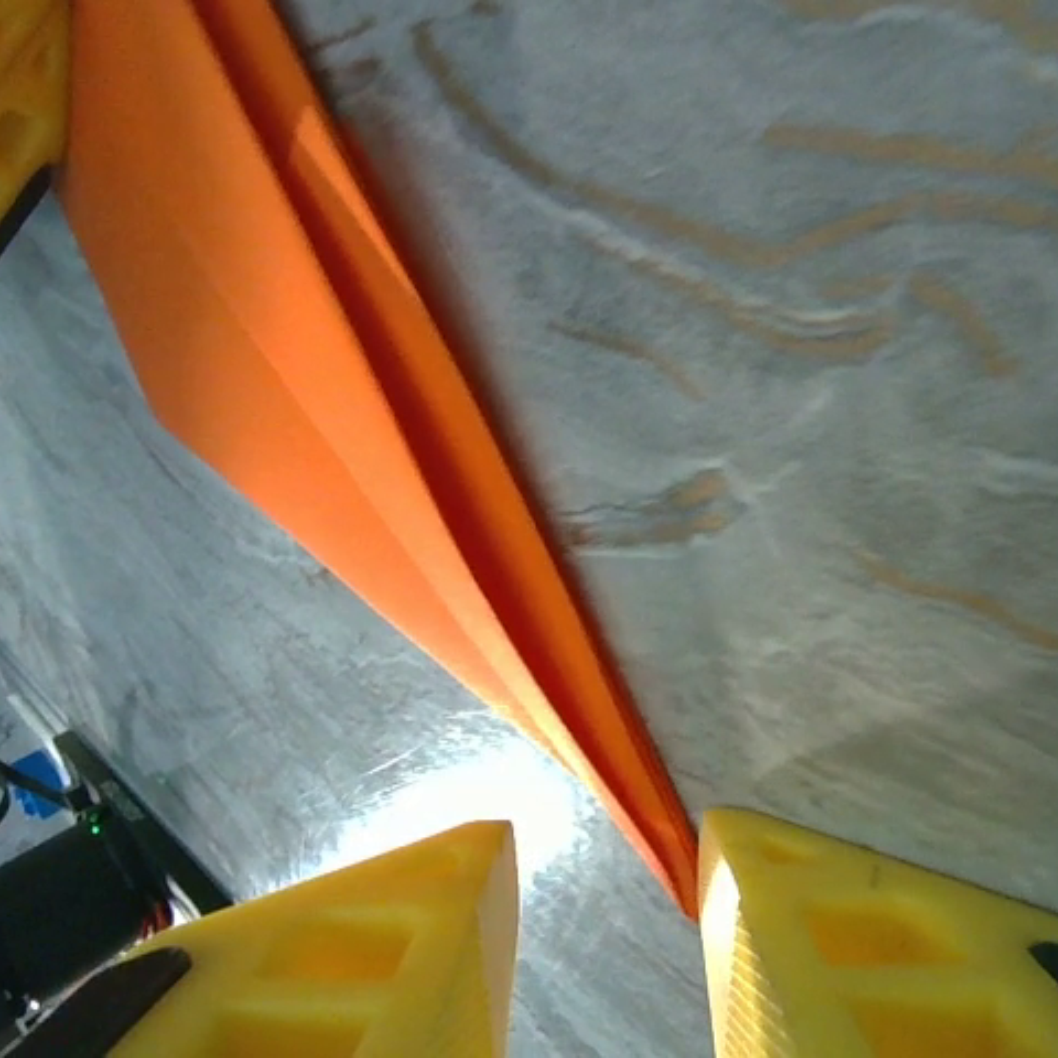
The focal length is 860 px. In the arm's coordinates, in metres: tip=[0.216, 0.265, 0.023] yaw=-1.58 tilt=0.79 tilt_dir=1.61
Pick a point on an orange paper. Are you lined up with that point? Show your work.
Orange paper: at (285, 347)
Where the gripper would land if lowered vertically: (654, 819)
Gap right in the image ≈ -0.062 m
Gap up in the image ≈ 0.044 m
Image right, in the arm's axes = (cos(yaw), sin(yaw)) = (cos(-1.58), sin(-1.58)) = (-0.009, -1.000)
Image up, in the arm's axes = (-sin(yaw), cos(yaw)) = (1.000, -0.009)
Move = gap right × image right + gap up × image up = -0.062 × (-0.009, -1.000) + 0.044 × (1.000, -0.009) = (0.045, 0.062) m
New position = tip + move = (0.216, 0.265) + (0.045, 0.062) = (0.261, 0.327) m
Distance to move = √(0.045² + 0.062²) = 0.077 m
Lined up (within 0.02 m)? 0.077 ≥ 0.02, so no
